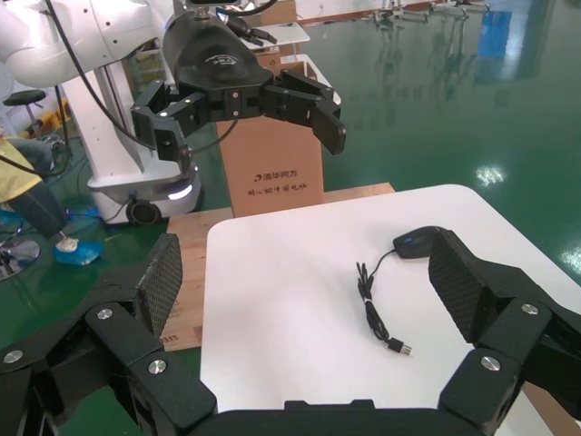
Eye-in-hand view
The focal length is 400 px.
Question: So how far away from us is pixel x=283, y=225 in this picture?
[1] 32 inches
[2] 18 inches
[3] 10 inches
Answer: [1]

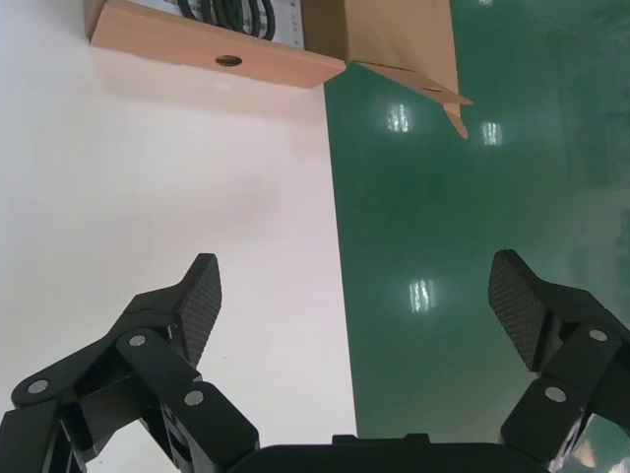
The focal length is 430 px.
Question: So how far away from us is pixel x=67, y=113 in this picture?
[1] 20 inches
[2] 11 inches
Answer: [2]

